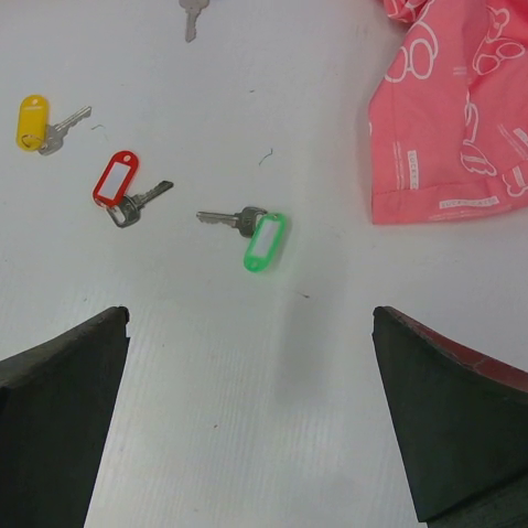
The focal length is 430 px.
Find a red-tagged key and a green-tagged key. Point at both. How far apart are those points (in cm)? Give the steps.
Red-tagged key: pixel (117, 176), depth ~ 32.6 cm
Green-tagged key: pixel (261, 252), depth ~ 30.2 cm
Offset across the image ~ 12.4 cm
Depth offset = 32.6 - 30.2 = 2.4 cm
Distance = sqrt(offset across the image**2 + depth offset**2) = sqrt(12.4**2 + 2.4**2) = 12.6 cm
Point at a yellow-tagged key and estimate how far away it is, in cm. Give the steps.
Pixel: (33, 115)
Edge pixels: (19, 121), (46, 124)
Apparent size = sqrt((46 - 19)**2 + (124 - 121)**2) = 27 px
Physical size ~ 2.2 cm
Depth = focal length * physical size / apparent size = 430 * 2.2 / 27 = 35.0 cm
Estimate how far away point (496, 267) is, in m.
0.31
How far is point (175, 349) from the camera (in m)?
0.30
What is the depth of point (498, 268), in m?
0.31
